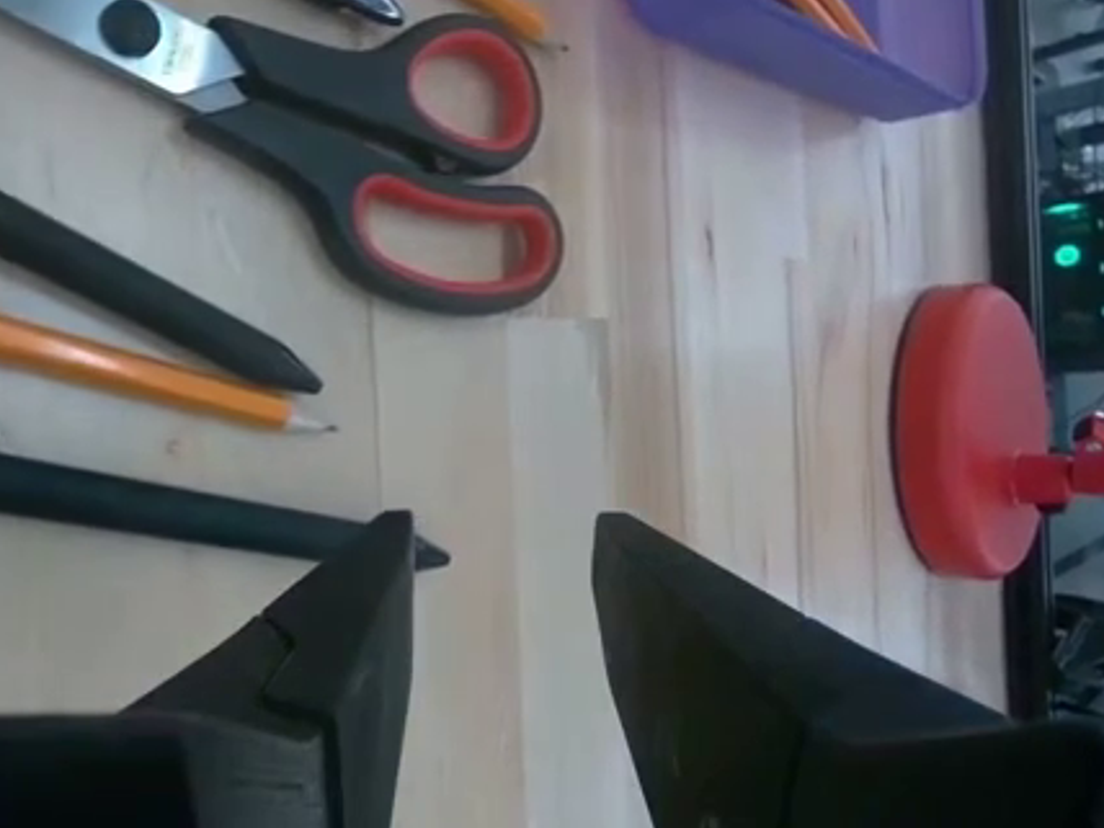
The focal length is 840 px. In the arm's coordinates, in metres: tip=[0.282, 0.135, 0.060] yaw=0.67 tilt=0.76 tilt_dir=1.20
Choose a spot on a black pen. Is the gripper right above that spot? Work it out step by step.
Black pen: at (14, 488)
Spot straight below the gripper: (243, 492)
Offset right in the image ≈ -0.043 m
Offset up in the image ≈ 0.004 m
Image right, in the arm's axes = (cos(yaw), sin(yaw)) = (cos(0.67), sin(0.67)) = (0.784, 0.621)
Image up, in the arm's axes = (-sin(yaw), cos(yaw)) = (-0.621, 0.784)
Move = offset right × image right + offset up × image up = -0.043 × (0.784, 0.621) + 0.004 × (-0.621, 0.784) = (-0.036, -0.024) m
Goal = tip + move = (0.282, 0.135) + (-0.036, -0.024) = (0.246, 0.111) m
Distance to move = √((-0.036)² + (-0.024)²) = 0.043 m
Lined up (within 0.02 m)? 0.043 ≥ 0.02, so no
